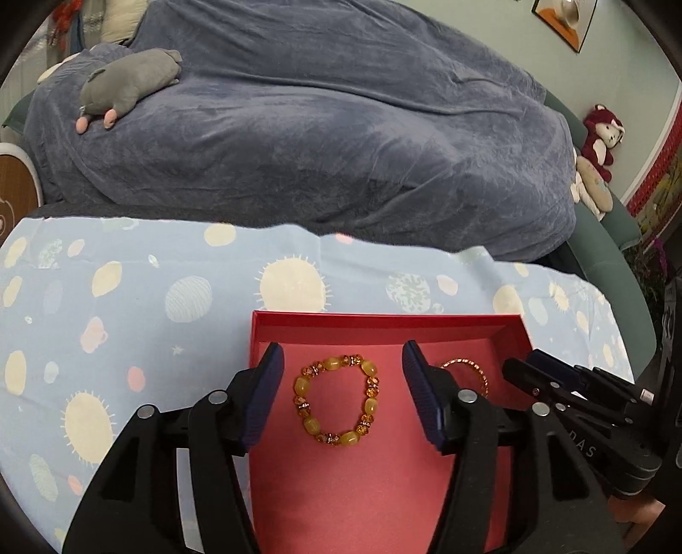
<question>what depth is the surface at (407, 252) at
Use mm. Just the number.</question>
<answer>292</answer>
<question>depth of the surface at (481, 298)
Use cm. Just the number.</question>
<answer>27.9</answer>
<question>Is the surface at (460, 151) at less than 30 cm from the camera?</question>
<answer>No</answer>
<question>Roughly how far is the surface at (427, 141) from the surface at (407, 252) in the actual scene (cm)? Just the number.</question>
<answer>55.3</answer>
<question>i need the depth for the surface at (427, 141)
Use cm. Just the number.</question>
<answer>66.6</answer>
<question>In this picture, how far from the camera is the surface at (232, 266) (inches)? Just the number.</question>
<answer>9.0</answer>
